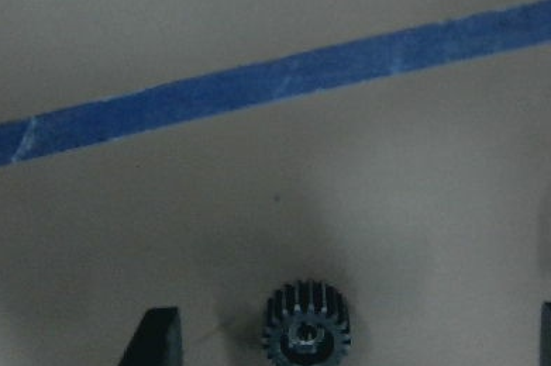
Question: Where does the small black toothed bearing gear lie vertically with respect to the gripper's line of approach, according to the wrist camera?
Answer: 0.002 meters up

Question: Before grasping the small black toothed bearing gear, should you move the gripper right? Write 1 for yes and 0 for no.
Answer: 0

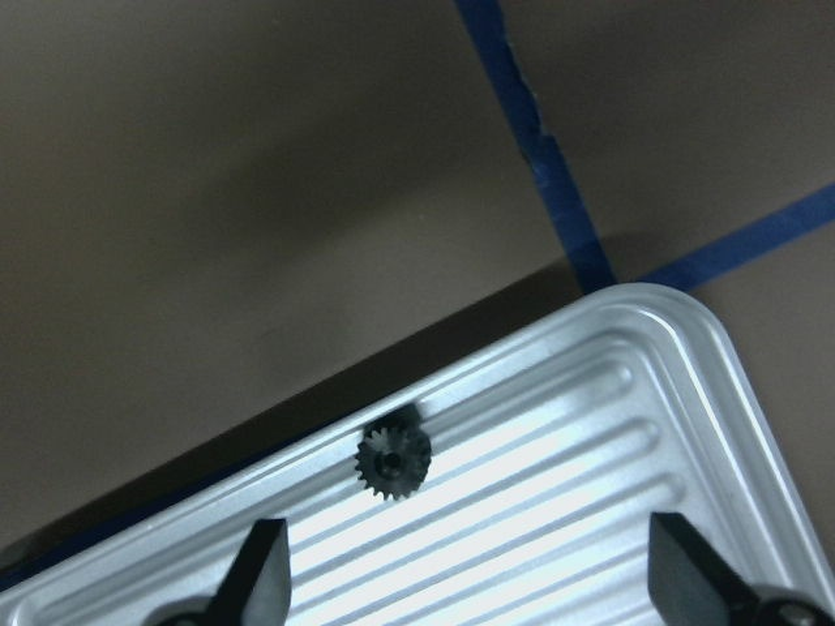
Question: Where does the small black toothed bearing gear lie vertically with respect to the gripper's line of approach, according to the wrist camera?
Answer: 0.013 meters up

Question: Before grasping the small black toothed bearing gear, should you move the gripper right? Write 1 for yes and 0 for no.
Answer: 0

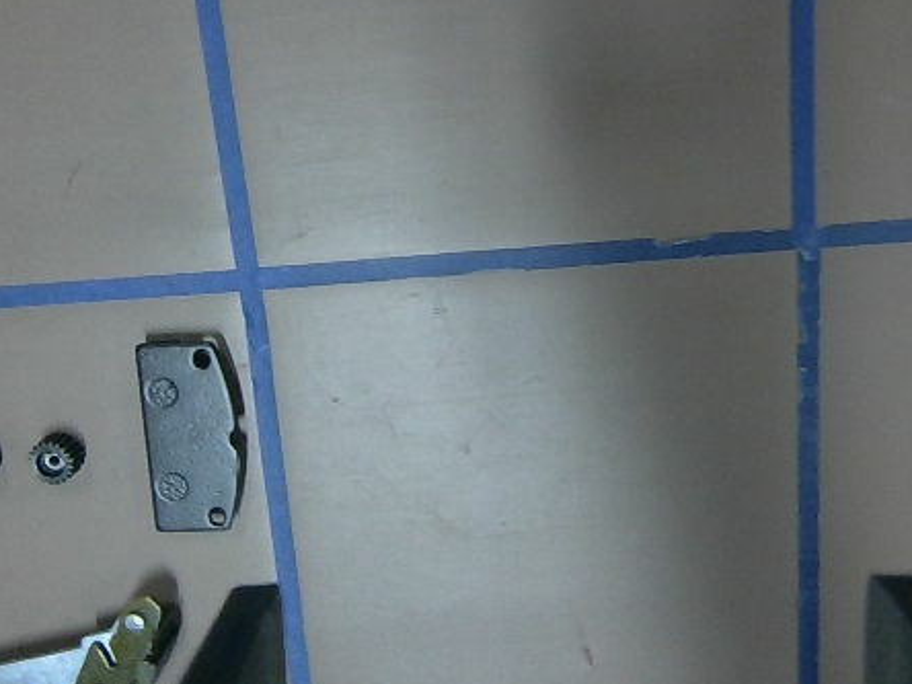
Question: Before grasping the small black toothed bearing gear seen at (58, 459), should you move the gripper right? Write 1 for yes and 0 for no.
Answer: 0

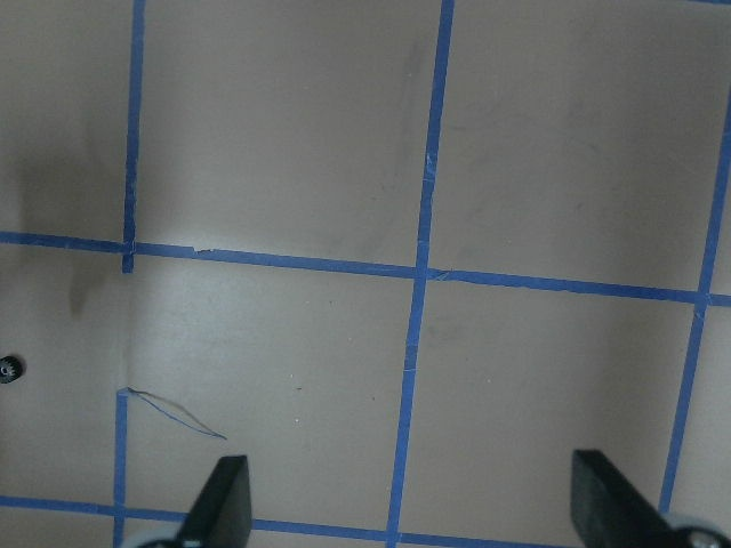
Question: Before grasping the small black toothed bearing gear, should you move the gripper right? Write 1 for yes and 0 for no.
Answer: 0

